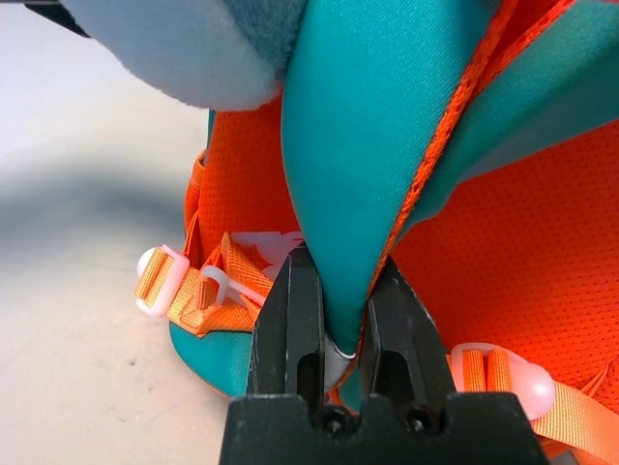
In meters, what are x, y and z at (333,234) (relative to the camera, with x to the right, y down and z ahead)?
(0.007, 0.001, 0.095)

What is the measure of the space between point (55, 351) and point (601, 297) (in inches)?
10.18

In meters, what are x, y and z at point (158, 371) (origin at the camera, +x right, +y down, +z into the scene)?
(-0.082, 0.078, 0.211)

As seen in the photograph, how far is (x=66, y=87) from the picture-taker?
435mm

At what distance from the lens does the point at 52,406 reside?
0.187 m

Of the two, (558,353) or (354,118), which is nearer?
(354,118)

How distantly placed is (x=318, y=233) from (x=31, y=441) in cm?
18.0

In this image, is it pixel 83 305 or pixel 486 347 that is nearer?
pixel 486 347

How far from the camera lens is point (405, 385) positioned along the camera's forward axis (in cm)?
7.6

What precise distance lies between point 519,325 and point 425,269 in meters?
0.045

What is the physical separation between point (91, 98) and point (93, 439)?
0.379m

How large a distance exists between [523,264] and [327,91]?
10.9 cm

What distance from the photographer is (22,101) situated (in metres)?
0.396

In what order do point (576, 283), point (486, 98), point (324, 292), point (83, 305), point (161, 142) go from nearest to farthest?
point (486, 98)
point (324, 292)
point (576, 283)
point (83, 305)
point (161, 142)

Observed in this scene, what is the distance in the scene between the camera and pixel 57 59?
484mm

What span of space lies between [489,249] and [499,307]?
0.027 metres

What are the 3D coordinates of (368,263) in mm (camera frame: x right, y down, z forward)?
(16, 8, 93)

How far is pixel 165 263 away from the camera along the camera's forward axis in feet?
0.533

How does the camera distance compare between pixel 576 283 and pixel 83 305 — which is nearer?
pixel 576 283

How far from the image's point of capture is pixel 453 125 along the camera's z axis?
0.076 m

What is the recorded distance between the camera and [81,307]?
230mm

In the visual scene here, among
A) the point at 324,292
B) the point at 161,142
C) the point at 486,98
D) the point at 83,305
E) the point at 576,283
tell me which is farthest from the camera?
the point at 161,142

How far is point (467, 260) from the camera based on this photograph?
0.149 metres
